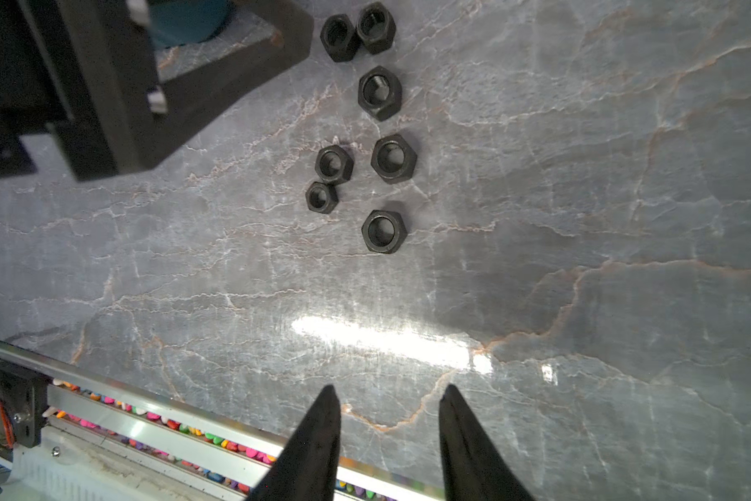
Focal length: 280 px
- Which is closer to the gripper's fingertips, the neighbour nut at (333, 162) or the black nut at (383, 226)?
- The black nut.
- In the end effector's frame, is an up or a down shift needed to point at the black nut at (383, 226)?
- Up.
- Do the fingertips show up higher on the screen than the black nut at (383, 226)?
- No.
